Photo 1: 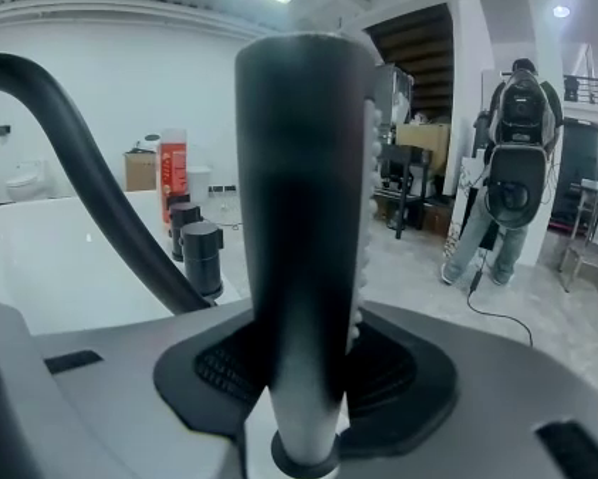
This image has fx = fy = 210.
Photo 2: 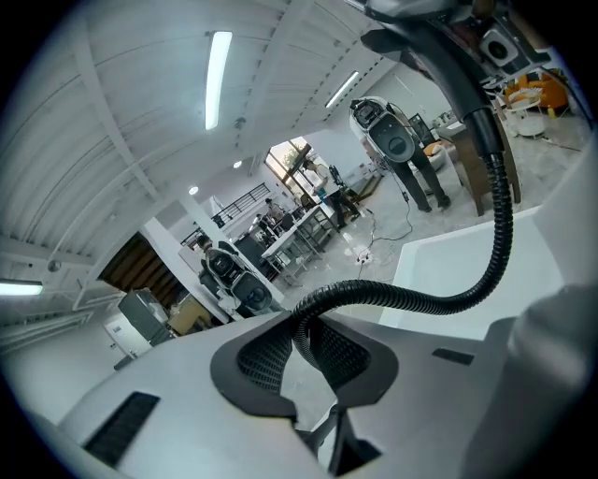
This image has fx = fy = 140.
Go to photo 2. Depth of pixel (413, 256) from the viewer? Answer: Depth: 0.50 m.
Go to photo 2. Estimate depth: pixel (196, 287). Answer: The camera is 2.18 m from pixel (196, 287).
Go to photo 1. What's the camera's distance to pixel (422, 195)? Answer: Somewhere near 2.02 m.
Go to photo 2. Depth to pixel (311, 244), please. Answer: Close to 2.94 m.
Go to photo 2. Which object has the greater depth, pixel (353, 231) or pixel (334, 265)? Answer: Pixel (353, 231) is farther.
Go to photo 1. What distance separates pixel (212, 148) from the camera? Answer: Around 3.05 m.
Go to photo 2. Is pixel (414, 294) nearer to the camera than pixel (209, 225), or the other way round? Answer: The nearer one is pixel (414, 294).
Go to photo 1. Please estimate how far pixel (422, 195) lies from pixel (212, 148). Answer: My estimate is 3.04 m.
